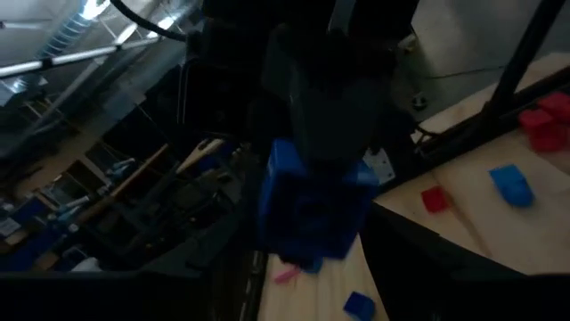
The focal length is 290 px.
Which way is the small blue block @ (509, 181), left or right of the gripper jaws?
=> Right.
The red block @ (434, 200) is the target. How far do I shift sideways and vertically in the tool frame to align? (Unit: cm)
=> Right 22.7 cm, then down 15.9 cm.
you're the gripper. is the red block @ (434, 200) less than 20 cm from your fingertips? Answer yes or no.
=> No.
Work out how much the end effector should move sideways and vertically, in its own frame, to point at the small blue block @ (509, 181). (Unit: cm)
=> Right 29.2 cm, then down 10.0 cm.
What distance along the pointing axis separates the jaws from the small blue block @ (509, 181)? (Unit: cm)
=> Roughly 26.1 cm.
